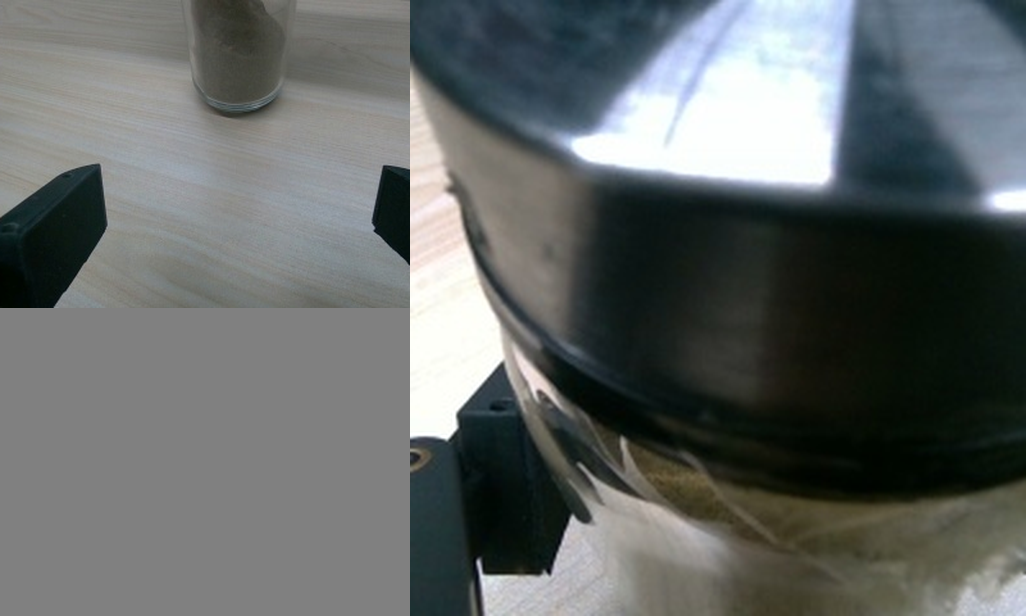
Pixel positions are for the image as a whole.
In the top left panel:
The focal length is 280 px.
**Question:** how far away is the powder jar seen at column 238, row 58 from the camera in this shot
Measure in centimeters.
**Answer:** 14.0 cm

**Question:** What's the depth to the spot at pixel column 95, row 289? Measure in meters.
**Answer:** 0.114 m

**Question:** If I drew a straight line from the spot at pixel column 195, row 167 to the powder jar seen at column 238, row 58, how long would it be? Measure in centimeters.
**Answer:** 6.0 cm

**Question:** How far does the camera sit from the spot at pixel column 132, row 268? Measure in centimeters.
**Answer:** 11.7 cm

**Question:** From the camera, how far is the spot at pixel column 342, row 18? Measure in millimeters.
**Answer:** 225 mm

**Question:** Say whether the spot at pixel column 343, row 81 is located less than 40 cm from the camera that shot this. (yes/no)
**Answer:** yes

